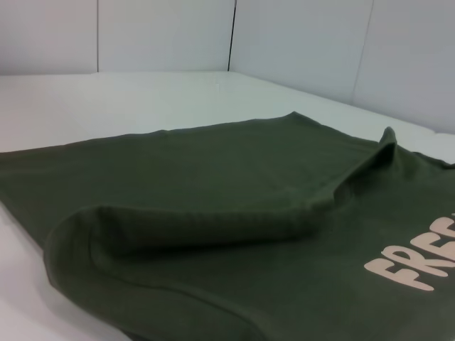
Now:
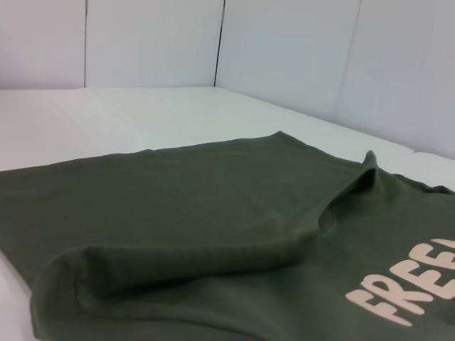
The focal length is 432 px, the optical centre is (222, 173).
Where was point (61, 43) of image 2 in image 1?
[74, 28]
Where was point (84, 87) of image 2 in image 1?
[97, 71]
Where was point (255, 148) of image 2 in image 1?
[269, 128]
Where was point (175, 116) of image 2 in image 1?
[189, 99]
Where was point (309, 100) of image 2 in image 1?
[325, 82]
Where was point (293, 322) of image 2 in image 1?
[308, 290]
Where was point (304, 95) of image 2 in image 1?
[320, 77]
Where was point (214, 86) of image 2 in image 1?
[228, 70]
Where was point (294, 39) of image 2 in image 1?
[309, 20]
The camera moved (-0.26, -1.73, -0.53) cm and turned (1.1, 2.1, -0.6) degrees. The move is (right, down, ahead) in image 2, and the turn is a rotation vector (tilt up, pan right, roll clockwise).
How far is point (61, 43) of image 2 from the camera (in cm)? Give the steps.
In image 1: (74, 28)
Lens distortion: small
Corrected for the turn = (74, 28) rotated by (-1.1, -2.1, 0.6) degrees = (59, 34)
Shift in y = 34 - 43 = -9 px, too small to triangulate
Estimated depth: about 90.5 cm
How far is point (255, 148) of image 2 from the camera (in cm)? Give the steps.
In image 1: (269, 128)
Lens distortion: small
Corrected for the turn = (269, 128) rotated by (-1.1, -2.1, 0.6) degrees = (253, 137)
Shift in y = 137 - 148 = -11 px
Pixels from centre = 137 - 173 = -36 px
Depth = (focal length * move down - pixels from centre * move ahead) / shift = (432 * (-1.73) - (-36) * (-0.53)) / (-11) = (-747.36 - 19.08) / (-11) = -766.44 / (-11) = 69.7 cm
